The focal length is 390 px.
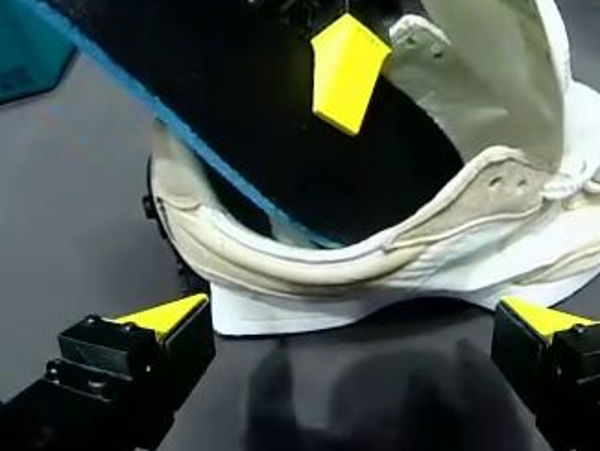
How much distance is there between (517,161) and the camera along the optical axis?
107 mm

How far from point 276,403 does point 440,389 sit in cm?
8.1

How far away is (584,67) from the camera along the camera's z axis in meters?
0.256

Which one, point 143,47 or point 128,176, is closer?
point 143,47

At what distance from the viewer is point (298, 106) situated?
126mm

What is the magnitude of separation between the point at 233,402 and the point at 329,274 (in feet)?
0.345

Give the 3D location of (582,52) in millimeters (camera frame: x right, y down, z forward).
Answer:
(258, -154, 265)

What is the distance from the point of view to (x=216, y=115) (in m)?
0.105

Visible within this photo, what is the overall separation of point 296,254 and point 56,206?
0.736 ft

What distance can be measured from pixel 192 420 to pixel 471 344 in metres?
0.149

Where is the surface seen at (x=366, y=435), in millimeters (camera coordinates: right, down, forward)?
(27, 103, 170)

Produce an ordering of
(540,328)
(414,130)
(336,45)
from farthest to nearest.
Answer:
(414,130) > (336,45) > (540,328)

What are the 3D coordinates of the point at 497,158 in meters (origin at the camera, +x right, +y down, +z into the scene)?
(0.058, -0.019, 0.105)

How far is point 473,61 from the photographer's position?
0.449 ft

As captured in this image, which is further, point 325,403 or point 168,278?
point 168,278

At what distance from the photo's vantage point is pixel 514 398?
164 mm

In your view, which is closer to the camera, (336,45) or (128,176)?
(336,45)

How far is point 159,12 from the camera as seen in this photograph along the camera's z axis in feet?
0.315

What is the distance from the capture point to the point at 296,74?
128mm

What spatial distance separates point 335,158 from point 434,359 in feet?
0.386

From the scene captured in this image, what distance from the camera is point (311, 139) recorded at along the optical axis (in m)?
0.127

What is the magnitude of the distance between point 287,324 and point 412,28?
0.146 meters

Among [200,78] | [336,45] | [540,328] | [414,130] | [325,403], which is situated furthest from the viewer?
[325,403]
